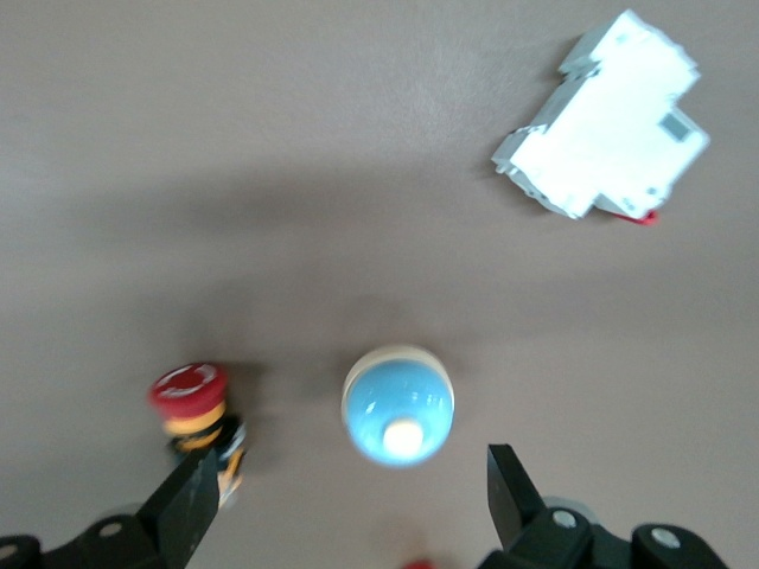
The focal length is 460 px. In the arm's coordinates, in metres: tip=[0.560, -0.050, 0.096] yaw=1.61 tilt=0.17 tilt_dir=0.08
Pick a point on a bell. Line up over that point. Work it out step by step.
Bell: at (399, 404)
Where the gripper would land: (360, 343)
Error right in the image ≈ 0.020 m
Error up in the image ≈ -0.017 m
Image right, in the arm's axes = (cos(yaw), sin(yaw)) = (cos(1.61), sin(1.61)) = (-0.039, 0.999)
Image up, in the arm's axes = (-sin(yaw), cos(yaw)) = (-0.999, -0.039)
Move = error right * image right + error up * image up = 0.020 * (-0.039, 0.999) + (-0.017) * (-0.999, -0.039) = (0.016, 0.021) m
New position = tip + move = (0.560, -0.050) + (0.016, 0.021) = (0.576, -0.029) m
Length of the move = sqrt(0.016^2 + 0.021^2) = 0.026 m
Already lined up (within 0.02 m)? 0.026 >= 0.02, so no
